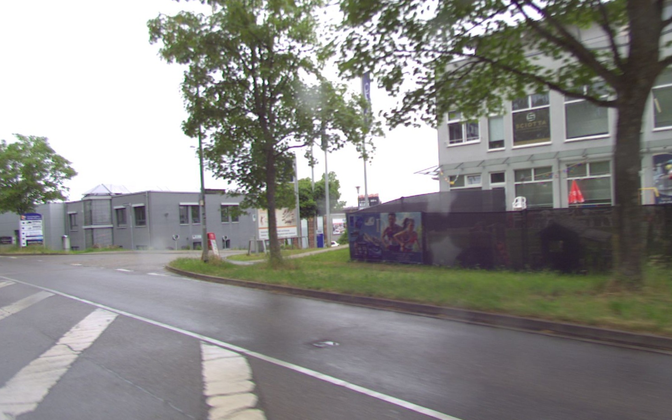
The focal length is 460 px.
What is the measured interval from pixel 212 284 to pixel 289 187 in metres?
4.32

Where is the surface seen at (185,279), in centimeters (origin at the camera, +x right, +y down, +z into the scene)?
(-429, 196, 1355)

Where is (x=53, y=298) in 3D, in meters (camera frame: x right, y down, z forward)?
(-6.08, 1.86, 10.42)

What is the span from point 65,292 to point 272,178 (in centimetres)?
601

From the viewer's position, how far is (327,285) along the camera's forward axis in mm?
9854

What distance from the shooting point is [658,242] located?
10.3 meters

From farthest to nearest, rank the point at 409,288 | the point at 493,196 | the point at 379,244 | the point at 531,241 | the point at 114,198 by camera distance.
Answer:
the point at 114,198 → the point at 493,196 → the point at 379,244 → the point at 531,241 → the point at 409,288

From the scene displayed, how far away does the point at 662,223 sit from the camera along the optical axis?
10356 millimetres

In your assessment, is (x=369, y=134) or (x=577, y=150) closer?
(x=369, y=134)

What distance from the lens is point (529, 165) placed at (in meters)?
22.3

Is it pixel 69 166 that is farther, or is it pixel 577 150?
pixel 69 166

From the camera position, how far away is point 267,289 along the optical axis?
10918 millimetres

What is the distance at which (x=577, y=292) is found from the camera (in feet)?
23.4

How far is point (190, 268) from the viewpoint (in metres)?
15.1

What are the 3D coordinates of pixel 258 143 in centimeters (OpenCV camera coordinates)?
(-256, -216, 1568)

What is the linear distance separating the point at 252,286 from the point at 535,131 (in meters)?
16.9

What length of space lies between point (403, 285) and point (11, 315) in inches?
273

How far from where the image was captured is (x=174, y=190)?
54.4 meters

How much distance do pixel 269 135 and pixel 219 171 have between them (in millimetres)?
1902

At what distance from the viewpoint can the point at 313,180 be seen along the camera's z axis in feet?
84.9

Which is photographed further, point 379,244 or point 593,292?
point 379,244

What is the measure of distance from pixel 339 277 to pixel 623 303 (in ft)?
20.0

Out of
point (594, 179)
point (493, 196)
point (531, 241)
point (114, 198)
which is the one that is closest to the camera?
point (531, 241)
